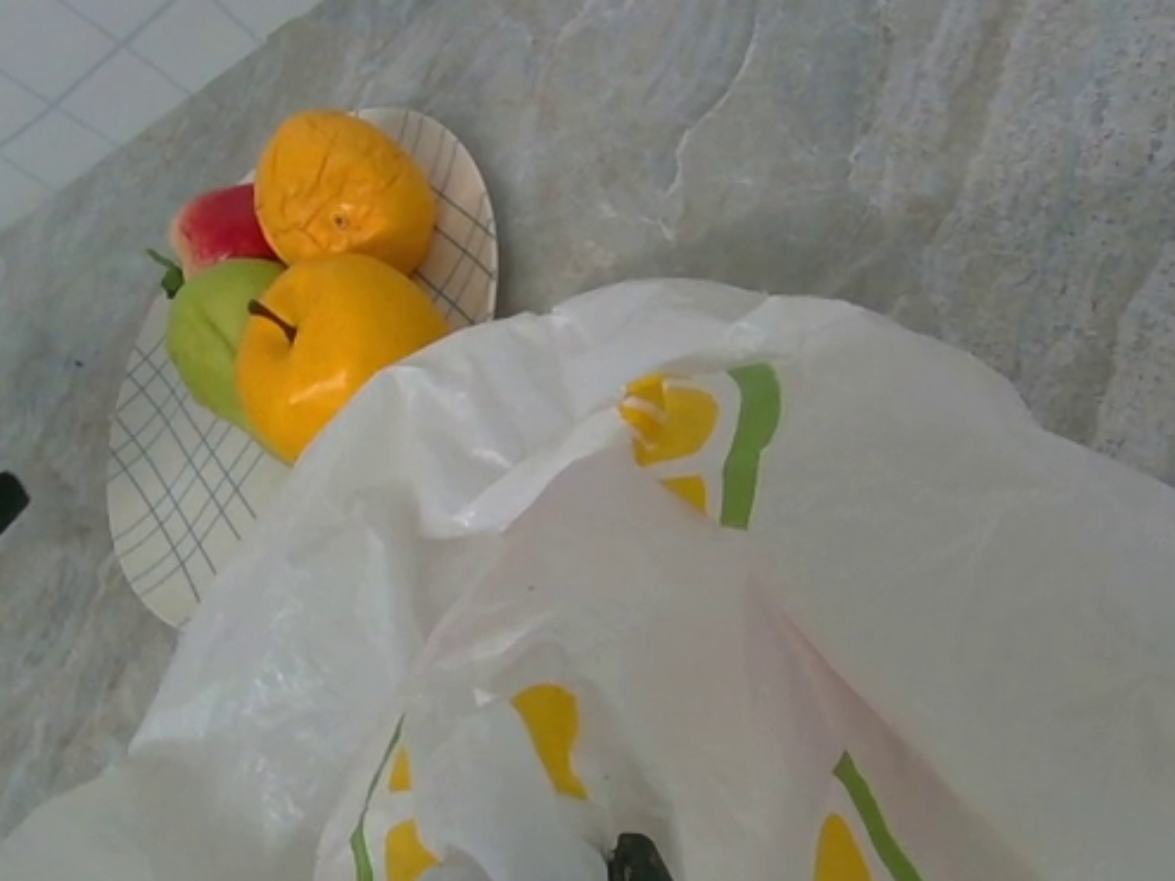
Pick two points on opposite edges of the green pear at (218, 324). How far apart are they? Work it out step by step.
Actual size ≈ 5.8 cm
Edge pixels: (201, 402), (233, 260)
Size in pixels = √((233 - 201)² + (402 - 260)²) = 146 px
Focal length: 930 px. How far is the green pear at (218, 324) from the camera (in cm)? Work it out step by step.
Distance from the camera = focal length · actual size / size in pixels = 930 · 5.8 / 146 = 36.9 cm
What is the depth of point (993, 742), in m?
0.184
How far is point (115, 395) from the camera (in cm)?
52.1
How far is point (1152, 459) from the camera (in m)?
0.228
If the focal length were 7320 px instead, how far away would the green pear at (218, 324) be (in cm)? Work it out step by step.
Distance from the camera = focal length · actual size / size in pixels = 7320 · 5.8 / 146 = 290.8 cm
